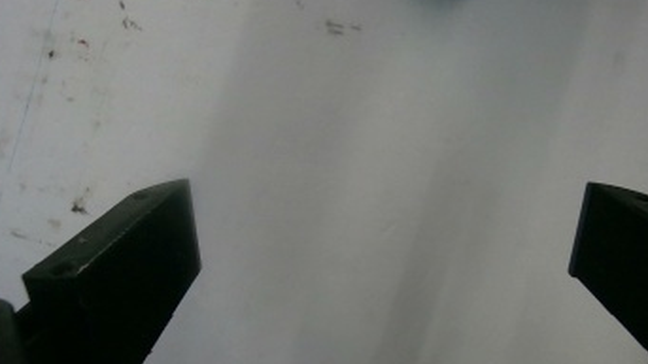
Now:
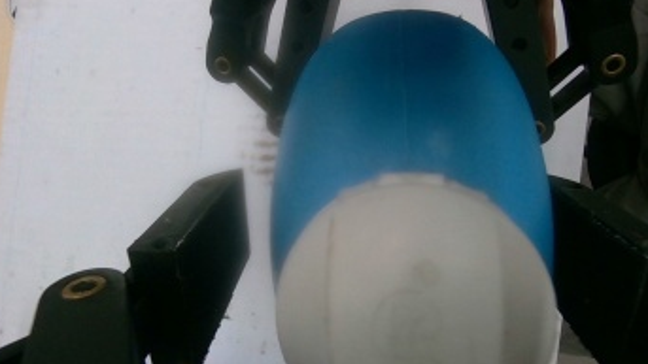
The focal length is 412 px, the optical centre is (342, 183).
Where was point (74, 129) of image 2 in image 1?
out of view
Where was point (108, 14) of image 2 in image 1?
out of view
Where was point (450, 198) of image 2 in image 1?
moved
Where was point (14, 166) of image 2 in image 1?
out of view
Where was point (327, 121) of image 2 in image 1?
moved
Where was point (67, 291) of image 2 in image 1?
on the gripper
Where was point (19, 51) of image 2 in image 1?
out of view
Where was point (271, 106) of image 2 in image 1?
moved
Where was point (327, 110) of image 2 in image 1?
moved
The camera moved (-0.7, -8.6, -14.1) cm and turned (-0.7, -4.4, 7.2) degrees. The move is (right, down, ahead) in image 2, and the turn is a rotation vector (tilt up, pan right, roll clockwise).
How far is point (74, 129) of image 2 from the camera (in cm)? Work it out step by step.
Match in image 1: out of view, so can't triangulate
Depth by eye: about 36.9 cm
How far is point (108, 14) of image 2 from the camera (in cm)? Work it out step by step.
Match in image 1: out of view, so can't triangulate
Depth by eye: about 36.7 cm
